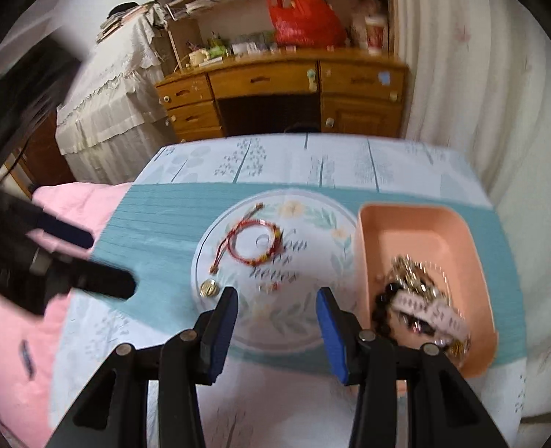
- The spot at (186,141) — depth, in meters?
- 1.177 meters
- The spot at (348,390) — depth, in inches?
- 5.8 inches
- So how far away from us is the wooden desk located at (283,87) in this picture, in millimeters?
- 811 millimeters
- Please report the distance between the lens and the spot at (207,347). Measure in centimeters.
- 7.0 centimeters
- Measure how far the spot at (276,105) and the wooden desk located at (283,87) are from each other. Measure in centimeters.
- 42.8 centimeters
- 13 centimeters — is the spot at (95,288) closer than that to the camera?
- yes
